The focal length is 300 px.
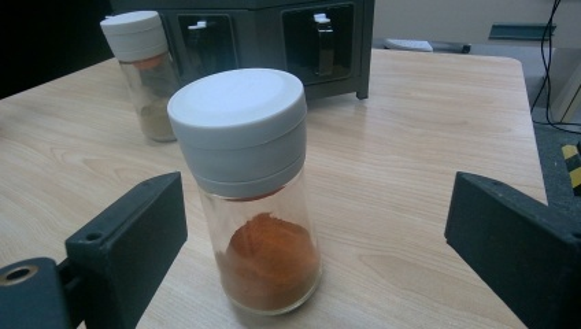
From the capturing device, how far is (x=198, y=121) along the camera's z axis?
0.118m

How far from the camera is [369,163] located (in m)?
0.304

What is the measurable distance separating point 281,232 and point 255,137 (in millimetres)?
60

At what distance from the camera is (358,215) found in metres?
0.251

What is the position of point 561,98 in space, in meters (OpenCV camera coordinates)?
(1.216, -0.298, 1.329)

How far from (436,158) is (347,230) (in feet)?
0.444

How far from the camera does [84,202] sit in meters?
0.275

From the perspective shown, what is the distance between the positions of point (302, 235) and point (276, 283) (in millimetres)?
31

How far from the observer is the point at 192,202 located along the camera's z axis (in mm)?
277

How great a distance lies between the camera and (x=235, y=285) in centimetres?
17.3

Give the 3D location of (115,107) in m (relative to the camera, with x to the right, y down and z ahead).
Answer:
(-0.272, -0.089, 0.462)

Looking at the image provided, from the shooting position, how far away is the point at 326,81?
377 millimetres

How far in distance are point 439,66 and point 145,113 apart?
1.499ft

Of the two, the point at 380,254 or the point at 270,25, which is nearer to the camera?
the point at 380,254

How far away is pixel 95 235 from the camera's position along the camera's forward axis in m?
0.062

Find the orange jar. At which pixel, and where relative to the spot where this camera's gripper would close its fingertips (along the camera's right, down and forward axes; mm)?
[250,199], offset (-27, 9, 25)

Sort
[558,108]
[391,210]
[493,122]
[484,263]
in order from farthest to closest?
[558,108], [493,122], [391,210], [484,263]

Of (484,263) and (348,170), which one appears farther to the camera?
(348,170)
